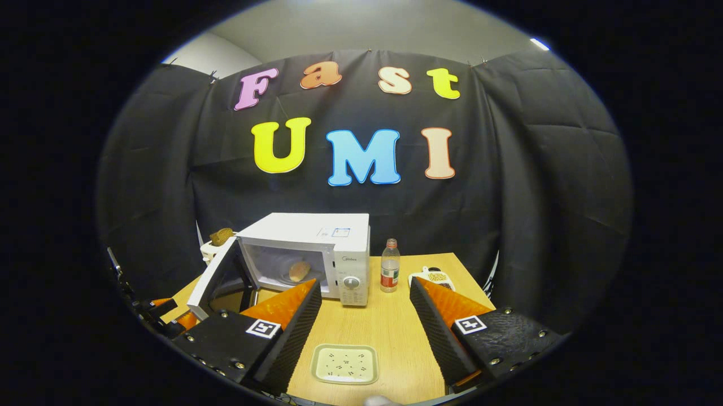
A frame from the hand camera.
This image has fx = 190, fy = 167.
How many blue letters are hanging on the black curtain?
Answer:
Just one
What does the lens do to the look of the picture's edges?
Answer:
Fisheye curve with black corners
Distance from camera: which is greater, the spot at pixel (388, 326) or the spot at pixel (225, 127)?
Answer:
spot at pixel (225, 127)
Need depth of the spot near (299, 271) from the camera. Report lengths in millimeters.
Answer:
539
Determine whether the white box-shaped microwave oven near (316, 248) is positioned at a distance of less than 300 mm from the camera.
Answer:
no
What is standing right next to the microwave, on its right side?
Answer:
A clear plastic bottle with a red and white label is next to it.
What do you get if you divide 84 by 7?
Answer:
Dividing 84 by 7 gives 12.
